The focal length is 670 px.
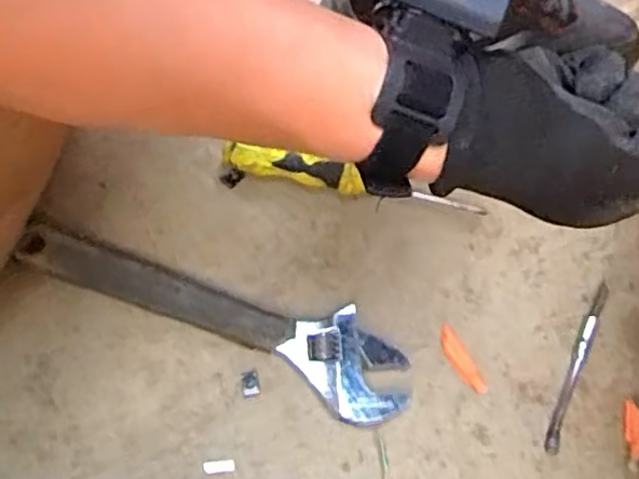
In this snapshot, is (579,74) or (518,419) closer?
(579,74)

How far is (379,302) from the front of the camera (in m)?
0.493

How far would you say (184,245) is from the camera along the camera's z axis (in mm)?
499

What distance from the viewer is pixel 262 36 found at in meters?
0.255

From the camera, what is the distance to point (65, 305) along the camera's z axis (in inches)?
18.58

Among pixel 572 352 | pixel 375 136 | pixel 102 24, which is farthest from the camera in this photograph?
pixel 572 352

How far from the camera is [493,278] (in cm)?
50.8

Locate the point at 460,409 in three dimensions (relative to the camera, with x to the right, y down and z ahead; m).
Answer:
(0.096, 0.116, 0.464)

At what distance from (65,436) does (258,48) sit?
305 mm

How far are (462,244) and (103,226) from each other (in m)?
0.270

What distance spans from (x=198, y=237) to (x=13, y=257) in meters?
0.132

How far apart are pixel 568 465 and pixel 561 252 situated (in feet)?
0.512

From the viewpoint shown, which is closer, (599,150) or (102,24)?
(102,24)

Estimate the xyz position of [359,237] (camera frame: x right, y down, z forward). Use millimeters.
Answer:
(31, -1, 515)

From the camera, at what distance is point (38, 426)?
43.5 cm

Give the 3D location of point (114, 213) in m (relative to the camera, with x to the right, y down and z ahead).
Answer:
(-0.154, -0.020, 0.500)

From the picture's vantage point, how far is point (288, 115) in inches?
10.46

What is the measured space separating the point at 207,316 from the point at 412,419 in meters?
0.157

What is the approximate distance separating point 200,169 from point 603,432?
34.7cm

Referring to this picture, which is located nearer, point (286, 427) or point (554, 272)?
point (286, 427)

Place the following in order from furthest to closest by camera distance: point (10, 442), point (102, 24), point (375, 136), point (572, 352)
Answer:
point (572, 352) → point (10, 442) → point (375, 136) → point (102, 24)

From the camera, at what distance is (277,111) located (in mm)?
263

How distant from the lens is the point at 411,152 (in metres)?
0.288
